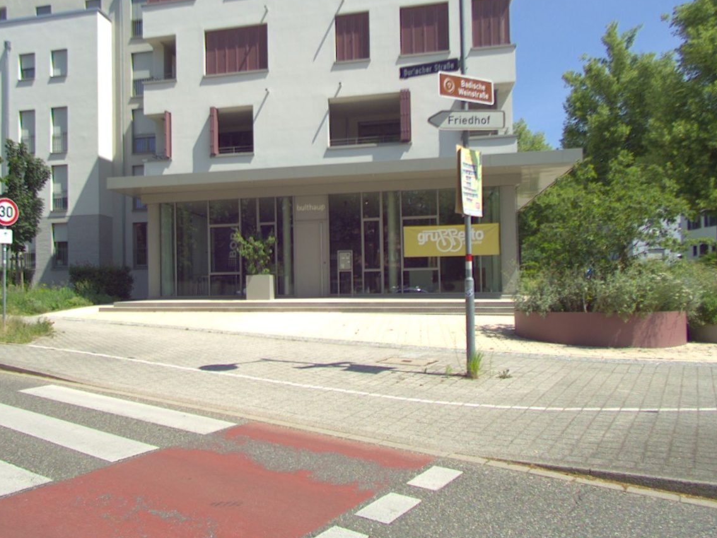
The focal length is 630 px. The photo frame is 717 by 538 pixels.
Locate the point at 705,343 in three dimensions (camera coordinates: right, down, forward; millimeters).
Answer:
(6230, 1318, 12678)

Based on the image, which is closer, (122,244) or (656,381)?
(656,381)

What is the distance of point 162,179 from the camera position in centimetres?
2065

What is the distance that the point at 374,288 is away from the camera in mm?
21567

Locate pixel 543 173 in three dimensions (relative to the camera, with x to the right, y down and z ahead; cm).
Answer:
(569, -293, 2099)

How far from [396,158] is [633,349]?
11481mm

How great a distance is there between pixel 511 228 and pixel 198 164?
1091cm

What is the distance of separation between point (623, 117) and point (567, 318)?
2698cm

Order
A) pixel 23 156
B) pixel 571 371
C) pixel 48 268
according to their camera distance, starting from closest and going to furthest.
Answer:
pixel 571 371, pixel 23 156, pixel 48 268

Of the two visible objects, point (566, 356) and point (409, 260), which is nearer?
point (566, 356)

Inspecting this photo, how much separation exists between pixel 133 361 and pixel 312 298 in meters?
12.3

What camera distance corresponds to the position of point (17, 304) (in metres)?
19.6

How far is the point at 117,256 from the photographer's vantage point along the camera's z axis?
30.5m

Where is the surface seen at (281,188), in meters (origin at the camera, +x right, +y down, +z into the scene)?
(-2.71, -2.70, 21.73)

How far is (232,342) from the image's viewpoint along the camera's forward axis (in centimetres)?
1212

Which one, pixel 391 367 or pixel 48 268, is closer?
pixel 391 367

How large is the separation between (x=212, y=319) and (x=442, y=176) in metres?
8.99

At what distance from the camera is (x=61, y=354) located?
387 inches

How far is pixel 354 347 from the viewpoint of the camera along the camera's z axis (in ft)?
38.3

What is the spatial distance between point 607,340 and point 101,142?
2574cm

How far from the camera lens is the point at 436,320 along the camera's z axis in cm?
1639

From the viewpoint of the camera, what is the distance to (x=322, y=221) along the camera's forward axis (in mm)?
21710

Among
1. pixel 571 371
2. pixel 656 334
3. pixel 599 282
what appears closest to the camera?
pixel 571 371
